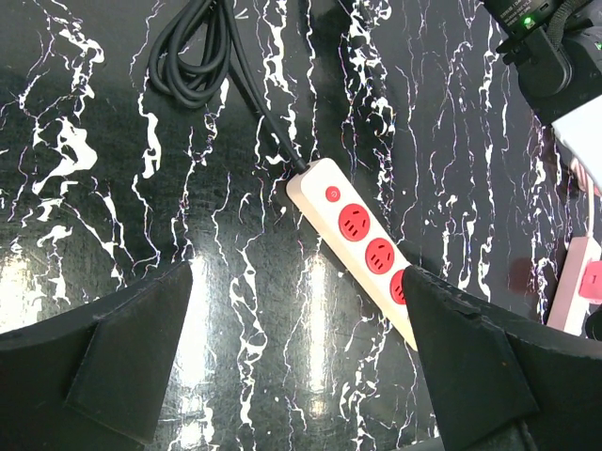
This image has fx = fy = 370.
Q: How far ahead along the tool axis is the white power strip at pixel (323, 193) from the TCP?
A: 6.3 inches.
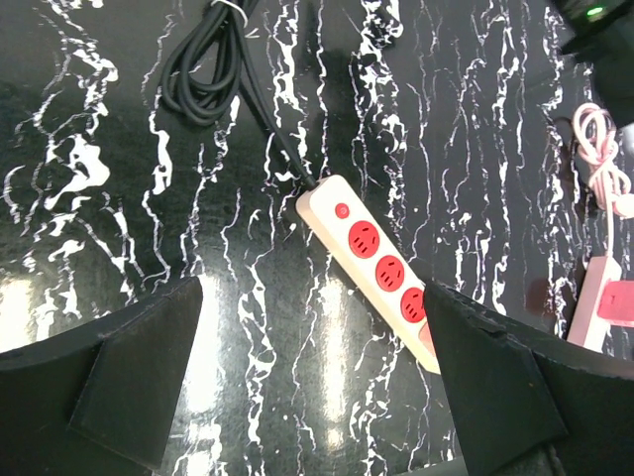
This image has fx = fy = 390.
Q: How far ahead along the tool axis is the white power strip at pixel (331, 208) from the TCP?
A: 6.7 inches.
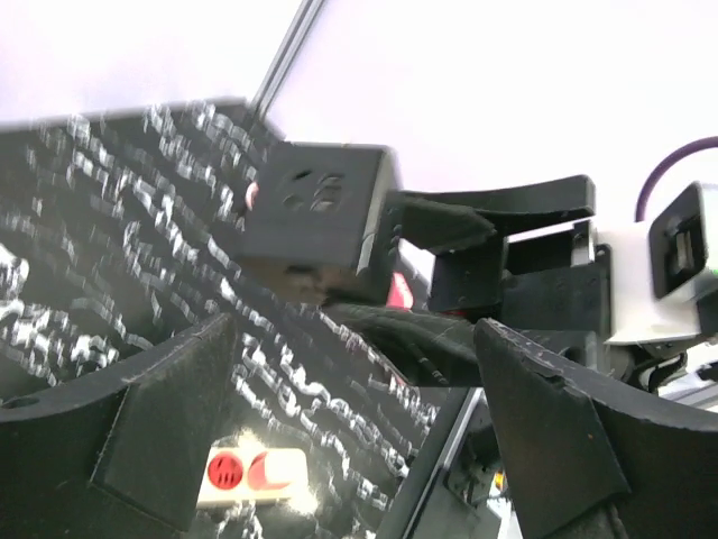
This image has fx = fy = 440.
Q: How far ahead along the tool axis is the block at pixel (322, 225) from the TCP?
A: 1.9 inches.
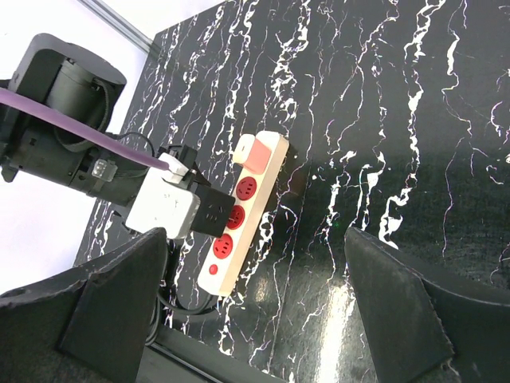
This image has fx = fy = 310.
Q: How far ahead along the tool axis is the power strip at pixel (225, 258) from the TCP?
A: 5.2 inches.
